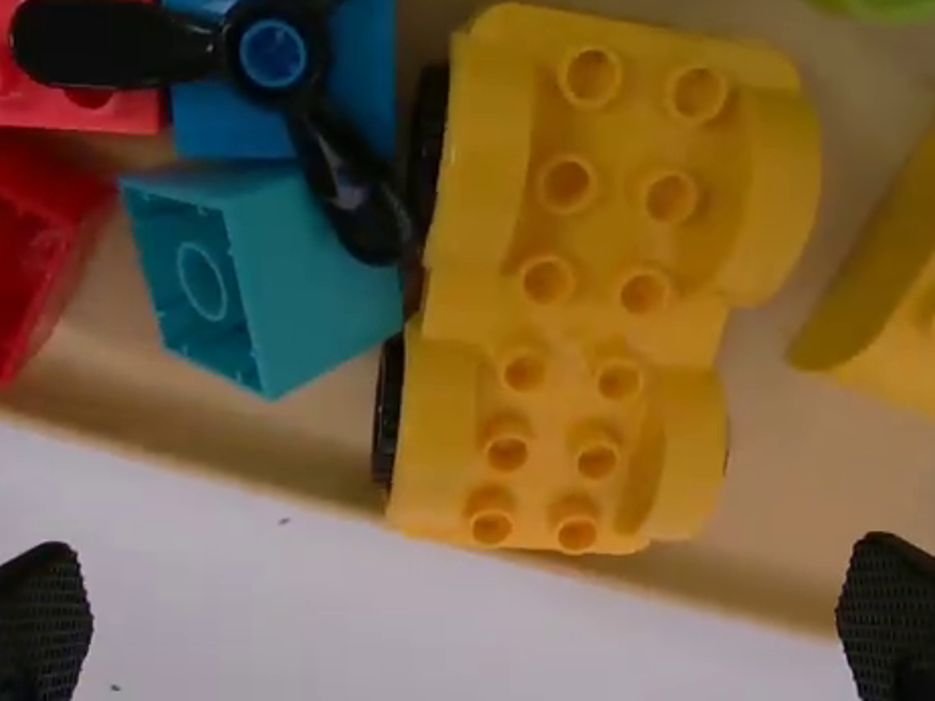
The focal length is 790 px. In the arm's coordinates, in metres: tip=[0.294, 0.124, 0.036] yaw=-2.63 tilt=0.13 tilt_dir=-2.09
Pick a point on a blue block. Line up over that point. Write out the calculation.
Blue block: pixel (259, 297)
Spot straight below the gripper: (441, 422)
Gap right in the picture ≈ -0.027 m
Gap up in the picture ≈ 0.024 m
Picture right, in the arm's axes = (cos(yaw), sin(yaw)) = (cos(-2.63), sin(-2.63)) = (-0.872, -0.490)
Picture up, in the arm's axes = (-sin(yaw), cos(yaw)) = (0.490, -0.872)
Move = gap right × picture right + gap up × picture up = -0.027 × (-0.872, -0.490) + 0.024 × (0.490, -0.872) = (0.035, -0.008) m
New position = tip + move = (0.294, 0.124) + (0.035, -0.008) = (0.329, 0.116) m
Distance to move = √(0.035² + (-0.008)²) = 0.036 m
Lined up to begin with (within 0.02 m)? 0.036 ≥ 0.02, so no
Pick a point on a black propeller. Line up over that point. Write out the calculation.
Black propeller: pixel (71, 41)
Spot straight below the gripper: (441, 422)
Gap right in the picture ≈ -0.048 m
Gap up in the picture ≈ 0.059 m
Picture right, in the arm's axes = (cos(yaw), sin(yaw)) = (cos(-2.63), sin(-2.63)) = (-0.872, -0.490)
Picture up, in the arm's axes = (-sin(yaw), cos(yaw)) = (0.490, -0.872)
Move = gap right × picture right + gap up × picture up = -0.048 × (-0.872, -0.490) + 0.059 × (0.490, -0.872) = (0.071, -0.028) m
New position = tip + move = (0.294, 0.124) + (0.071, -0.028) = (0.365, 0.096) m
Distance to move = √(0.071² + (-0.028)²) = 0.076 m
Lined up to begin with (within 0.02 m)? 0.076 ≥ 0.02, so no
